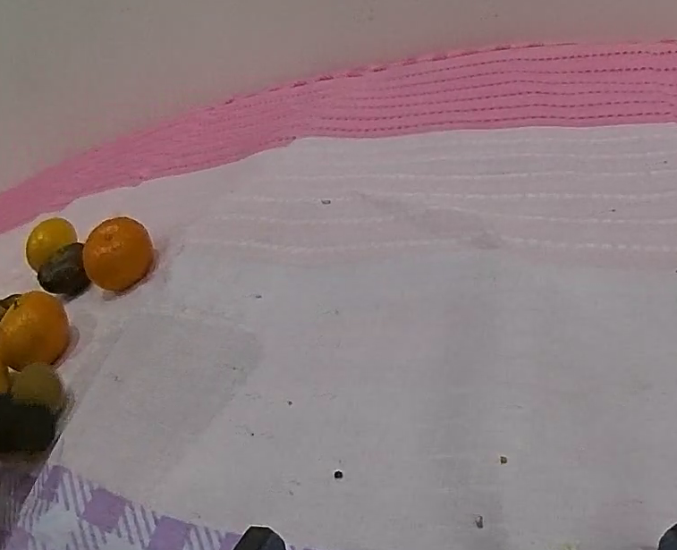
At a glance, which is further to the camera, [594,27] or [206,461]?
[594,27]

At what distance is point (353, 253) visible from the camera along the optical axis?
22.5 cm

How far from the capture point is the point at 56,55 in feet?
1.800

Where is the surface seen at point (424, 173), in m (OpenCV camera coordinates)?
(0.040, -0.050, 0.265)

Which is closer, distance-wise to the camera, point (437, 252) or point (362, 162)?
point (437, 252)

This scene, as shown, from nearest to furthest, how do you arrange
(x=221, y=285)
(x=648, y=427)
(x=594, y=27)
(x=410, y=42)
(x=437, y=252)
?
(x=648, y=427)
(x=437, y=252)
(x=221, y=285)
(x=594, y=27)
(x=410, y=42)

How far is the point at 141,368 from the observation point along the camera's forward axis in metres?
0.213

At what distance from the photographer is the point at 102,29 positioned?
0.515 meters

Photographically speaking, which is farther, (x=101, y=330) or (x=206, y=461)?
(x=101, y=330)

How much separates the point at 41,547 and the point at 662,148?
30.9 centimetres

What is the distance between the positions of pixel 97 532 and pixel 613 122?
0.977 feet

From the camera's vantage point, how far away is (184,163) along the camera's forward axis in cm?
41.0

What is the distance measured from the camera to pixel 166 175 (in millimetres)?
402

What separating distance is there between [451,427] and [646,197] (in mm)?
134

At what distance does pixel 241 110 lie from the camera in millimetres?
466

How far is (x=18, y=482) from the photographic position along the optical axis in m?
0.188

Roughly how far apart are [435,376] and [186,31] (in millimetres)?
472

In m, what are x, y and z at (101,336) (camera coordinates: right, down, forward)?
(-0.115, 0.024, 0.246)

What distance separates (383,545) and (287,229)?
16.8 centimetres

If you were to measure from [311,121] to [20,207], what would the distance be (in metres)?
0.387

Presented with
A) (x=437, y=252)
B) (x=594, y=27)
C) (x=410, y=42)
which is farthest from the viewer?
(x=410, y=42)

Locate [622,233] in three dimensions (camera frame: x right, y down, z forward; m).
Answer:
(0.103, -0.018, 0.184)

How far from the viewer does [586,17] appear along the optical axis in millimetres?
372
